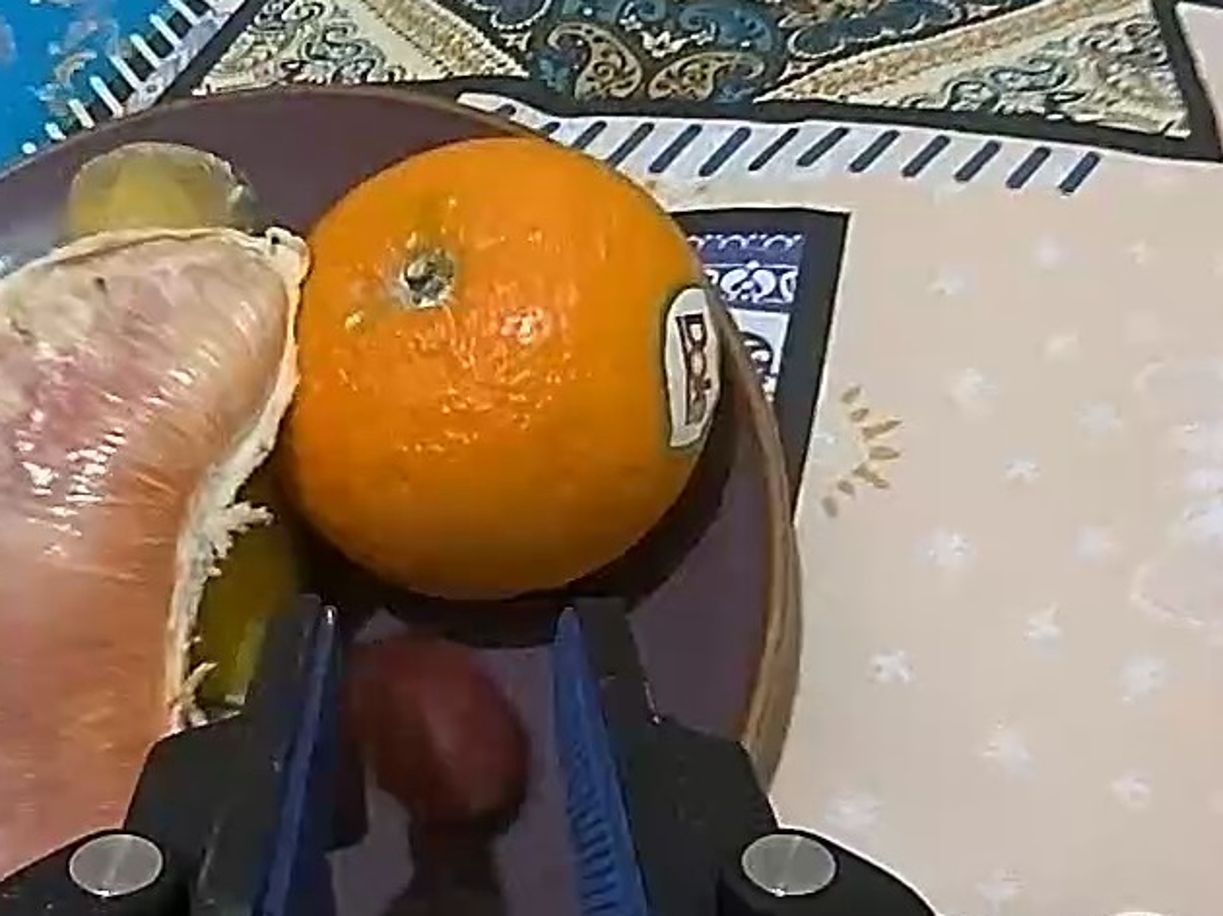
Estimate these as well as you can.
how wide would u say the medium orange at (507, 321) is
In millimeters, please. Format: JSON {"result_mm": 53}
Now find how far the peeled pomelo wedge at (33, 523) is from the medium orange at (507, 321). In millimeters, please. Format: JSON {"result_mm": 60}
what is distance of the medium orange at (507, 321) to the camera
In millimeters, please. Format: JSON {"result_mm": 143}
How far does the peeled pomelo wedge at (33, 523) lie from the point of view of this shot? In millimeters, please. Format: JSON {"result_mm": 131}
